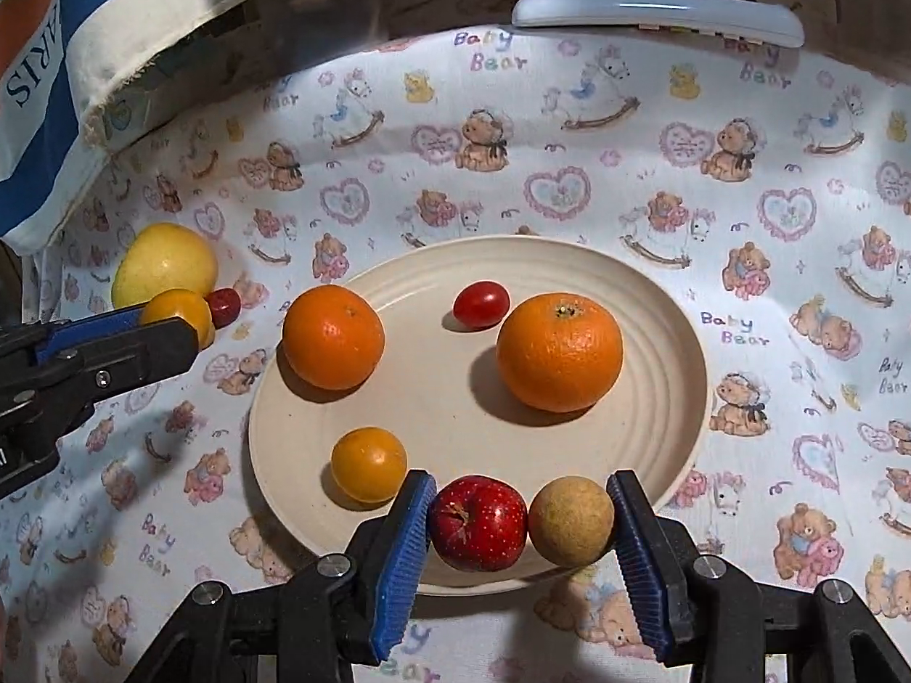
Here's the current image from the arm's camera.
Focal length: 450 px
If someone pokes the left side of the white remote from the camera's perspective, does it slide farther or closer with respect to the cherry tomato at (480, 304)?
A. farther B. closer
A. farther
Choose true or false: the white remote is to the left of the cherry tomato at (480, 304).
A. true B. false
B. false
